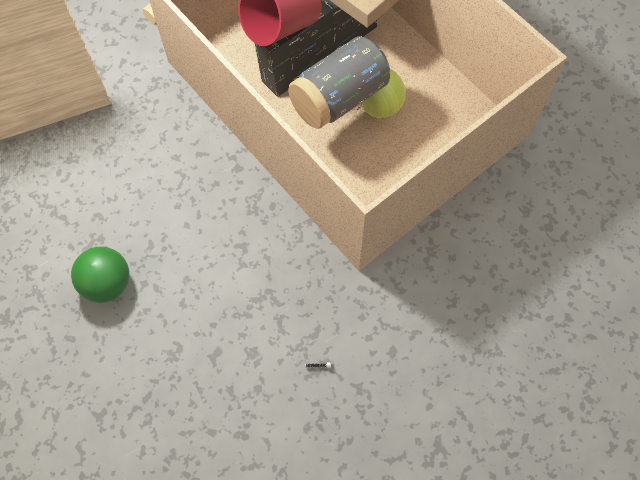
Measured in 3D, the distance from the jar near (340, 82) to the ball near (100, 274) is 35 centimetres.
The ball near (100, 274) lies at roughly 91 centimetres from the camera.
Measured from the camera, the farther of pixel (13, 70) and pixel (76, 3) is pixel (76, 3).
